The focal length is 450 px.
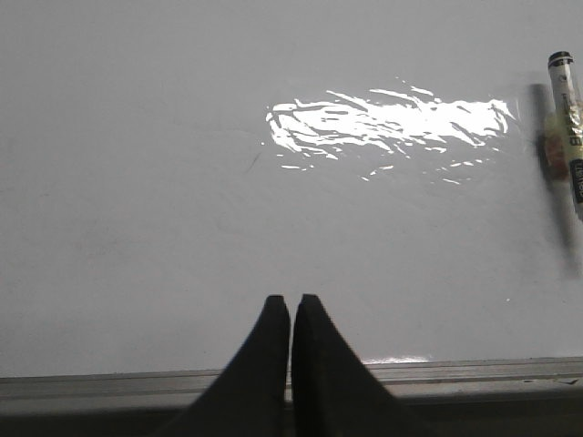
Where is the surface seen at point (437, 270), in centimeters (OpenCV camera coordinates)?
(8.6, 4.1, 26.5)

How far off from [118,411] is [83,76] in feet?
0.653

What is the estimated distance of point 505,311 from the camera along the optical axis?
0.855ft

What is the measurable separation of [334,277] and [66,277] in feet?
0.484

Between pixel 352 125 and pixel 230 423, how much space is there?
9.78 inches

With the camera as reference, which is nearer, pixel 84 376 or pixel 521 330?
pixel 84 376

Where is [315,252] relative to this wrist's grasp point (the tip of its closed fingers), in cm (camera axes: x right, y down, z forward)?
(1.4, -0.2, 14.6)

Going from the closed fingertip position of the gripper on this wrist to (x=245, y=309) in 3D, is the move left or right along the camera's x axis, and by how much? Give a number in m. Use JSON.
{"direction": "left", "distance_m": 0.025}

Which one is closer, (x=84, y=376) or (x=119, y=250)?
(x=84, y=376)

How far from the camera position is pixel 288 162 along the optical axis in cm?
28.1

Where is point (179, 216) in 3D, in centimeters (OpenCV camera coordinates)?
(-6.6, 0.9, 26.3)

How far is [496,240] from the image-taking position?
275 millimetres

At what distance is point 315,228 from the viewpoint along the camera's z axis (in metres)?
0.268

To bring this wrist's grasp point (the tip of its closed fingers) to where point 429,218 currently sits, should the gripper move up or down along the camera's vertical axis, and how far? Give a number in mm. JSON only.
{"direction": "up", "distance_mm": 22}

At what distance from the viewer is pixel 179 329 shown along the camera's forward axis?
9.53 inches

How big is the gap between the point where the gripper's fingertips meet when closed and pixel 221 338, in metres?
0.138

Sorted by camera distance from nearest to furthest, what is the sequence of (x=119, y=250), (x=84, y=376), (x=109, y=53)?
(x=84, y=376), (x=119, y=250), (x=109, y=53)

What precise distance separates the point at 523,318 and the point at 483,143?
0.111 meters

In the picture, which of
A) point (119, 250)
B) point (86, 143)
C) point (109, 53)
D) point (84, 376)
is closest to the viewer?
point (84, 376)

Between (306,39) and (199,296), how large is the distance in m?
0.186

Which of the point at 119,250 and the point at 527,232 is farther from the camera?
the point at 527,232

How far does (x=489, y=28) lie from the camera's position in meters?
0.326

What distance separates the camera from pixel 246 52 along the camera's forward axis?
0.998 feet

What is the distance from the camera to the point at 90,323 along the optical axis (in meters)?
0.239

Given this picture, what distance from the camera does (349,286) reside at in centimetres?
25.8

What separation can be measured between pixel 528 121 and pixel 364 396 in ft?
0.946

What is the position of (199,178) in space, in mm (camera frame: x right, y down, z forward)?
(-56, -13, 272)
